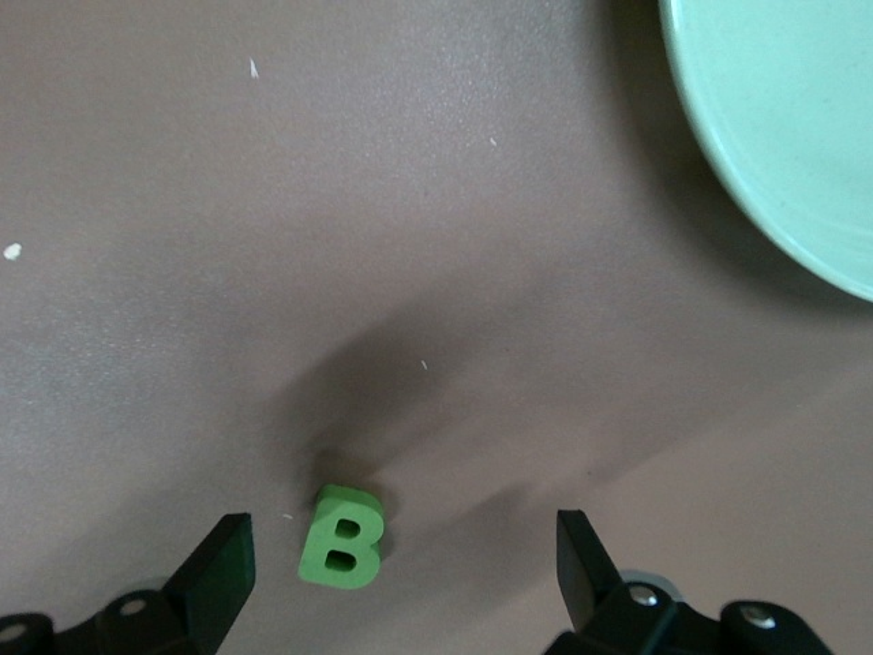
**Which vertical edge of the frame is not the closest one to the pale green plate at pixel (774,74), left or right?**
left

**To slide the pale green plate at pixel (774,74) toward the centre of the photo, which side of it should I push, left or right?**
right

